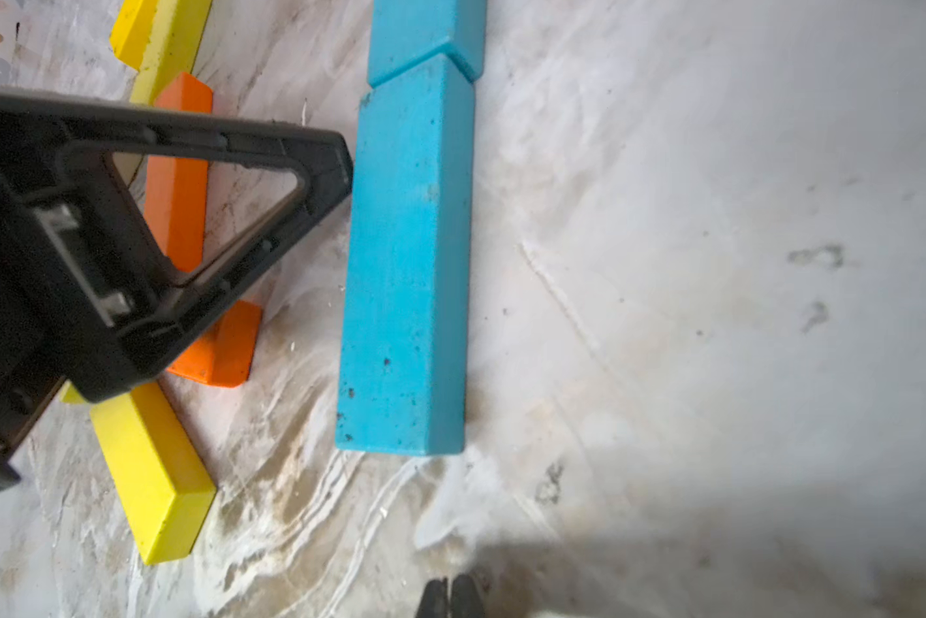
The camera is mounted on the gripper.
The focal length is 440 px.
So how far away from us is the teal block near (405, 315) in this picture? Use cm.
10.0 centimeters, roughly.
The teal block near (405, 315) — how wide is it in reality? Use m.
Looks like 0.031 meters.
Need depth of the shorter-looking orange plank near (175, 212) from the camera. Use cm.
I'd estimate 18.2 centimeters.
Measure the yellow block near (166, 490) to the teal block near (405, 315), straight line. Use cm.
It comes to 11.2 centimeters.
